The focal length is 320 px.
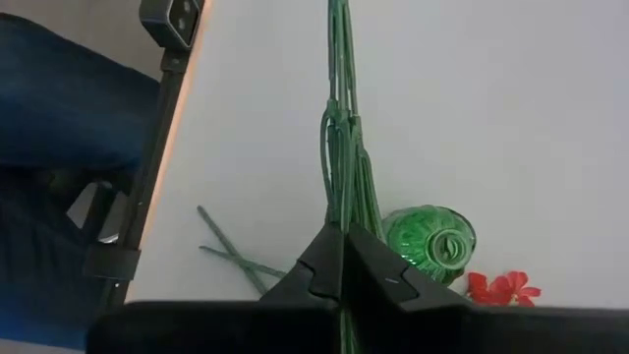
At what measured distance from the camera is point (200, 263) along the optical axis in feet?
0.876

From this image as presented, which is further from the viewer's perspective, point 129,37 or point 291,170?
point 129,37

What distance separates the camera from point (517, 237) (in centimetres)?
27.9

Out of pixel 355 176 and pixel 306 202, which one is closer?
pixel 355 176

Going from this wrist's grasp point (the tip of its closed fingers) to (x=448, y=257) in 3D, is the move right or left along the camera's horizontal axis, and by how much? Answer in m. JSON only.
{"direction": "right", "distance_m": 0.079}

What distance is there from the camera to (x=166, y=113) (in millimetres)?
289

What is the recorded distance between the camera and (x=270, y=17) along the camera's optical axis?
1.007ft

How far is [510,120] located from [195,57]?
0.303 meters

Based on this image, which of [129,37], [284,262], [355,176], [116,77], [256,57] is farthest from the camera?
[129,37]

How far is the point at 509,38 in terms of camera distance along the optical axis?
31.1cm

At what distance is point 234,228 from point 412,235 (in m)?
0.146

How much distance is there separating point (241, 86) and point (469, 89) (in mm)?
216

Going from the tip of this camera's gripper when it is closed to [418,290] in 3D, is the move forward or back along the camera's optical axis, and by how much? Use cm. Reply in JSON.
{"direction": "back", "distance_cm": 4.8}

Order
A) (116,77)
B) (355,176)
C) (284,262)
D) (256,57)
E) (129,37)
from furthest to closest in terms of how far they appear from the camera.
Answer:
(129,37)
(116,77)
(256,57)
(284,262)
(355,176)

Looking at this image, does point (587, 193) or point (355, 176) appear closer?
point (355, 176)

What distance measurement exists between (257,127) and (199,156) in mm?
59

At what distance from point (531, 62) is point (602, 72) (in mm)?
71

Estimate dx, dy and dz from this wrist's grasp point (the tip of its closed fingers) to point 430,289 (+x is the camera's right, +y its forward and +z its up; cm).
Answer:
(1.2, -4.8, -0.3)

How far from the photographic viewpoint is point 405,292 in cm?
6.0

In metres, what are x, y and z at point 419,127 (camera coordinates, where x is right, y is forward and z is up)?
(0.095, 0.293, 0.047)

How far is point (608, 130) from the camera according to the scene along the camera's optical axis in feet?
0.979

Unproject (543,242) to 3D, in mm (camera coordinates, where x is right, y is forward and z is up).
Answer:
(202, 279, -57)

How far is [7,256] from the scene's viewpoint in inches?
16.46

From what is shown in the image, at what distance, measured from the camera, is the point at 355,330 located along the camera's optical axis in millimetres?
89

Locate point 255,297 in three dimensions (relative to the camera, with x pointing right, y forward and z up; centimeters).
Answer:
(-5.1, 26.4, -9.9)

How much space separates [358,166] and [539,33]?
0.323 m

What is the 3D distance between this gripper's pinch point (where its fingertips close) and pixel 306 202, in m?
0.170
